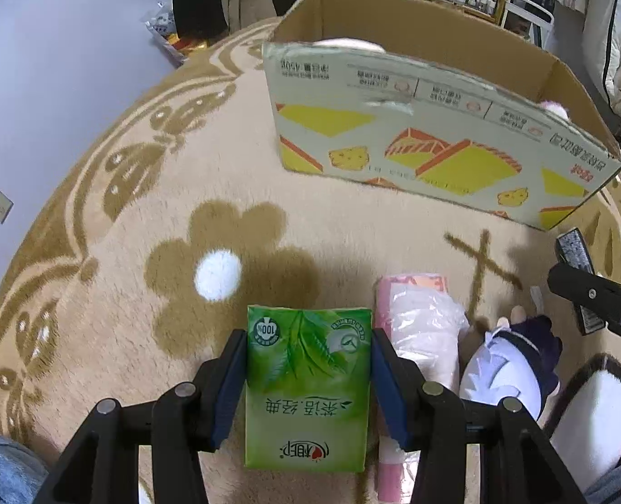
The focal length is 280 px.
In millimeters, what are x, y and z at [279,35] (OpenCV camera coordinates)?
(-18, -127, 127)

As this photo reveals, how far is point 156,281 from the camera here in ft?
0.565

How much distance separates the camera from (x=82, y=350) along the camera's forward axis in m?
0.148

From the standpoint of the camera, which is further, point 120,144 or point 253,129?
point 120,144

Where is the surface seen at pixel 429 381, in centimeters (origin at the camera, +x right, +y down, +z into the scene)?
(3.8, 4.1, 7.8)

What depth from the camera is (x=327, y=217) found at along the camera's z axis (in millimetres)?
195

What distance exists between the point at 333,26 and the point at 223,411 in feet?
0.971

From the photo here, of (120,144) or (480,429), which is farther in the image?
(120,144)

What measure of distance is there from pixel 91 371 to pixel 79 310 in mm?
49

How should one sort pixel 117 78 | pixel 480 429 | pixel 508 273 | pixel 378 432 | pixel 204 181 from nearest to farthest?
1. pixel 480 429
2. pixel 378 432
3. pixel 508 273
4. pixel 204 181
5. pixel 117 78

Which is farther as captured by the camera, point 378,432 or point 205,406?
point 378,432

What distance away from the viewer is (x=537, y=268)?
0.174 meters

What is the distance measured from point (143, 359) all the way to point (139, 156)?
0.210m

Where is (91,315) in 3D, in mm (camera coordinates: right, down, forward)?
(-165, 45, 159)

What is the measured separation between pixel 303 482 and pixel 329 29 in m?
0.357

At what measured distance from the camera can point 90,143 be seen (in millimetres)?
780

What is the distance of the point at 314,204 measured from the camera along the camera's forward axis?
200 mm

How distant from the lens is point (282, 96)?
0.144m

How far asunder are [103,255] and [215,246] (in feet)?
0.336

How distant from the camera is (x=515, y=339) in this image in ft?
0.387

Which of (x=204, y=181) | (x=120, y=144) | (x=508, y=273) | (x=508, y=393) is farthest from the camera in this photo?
(x=120, y=144)

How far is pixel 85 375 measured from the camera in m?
0.141

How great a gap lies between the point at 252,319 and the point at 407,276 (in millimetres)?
95
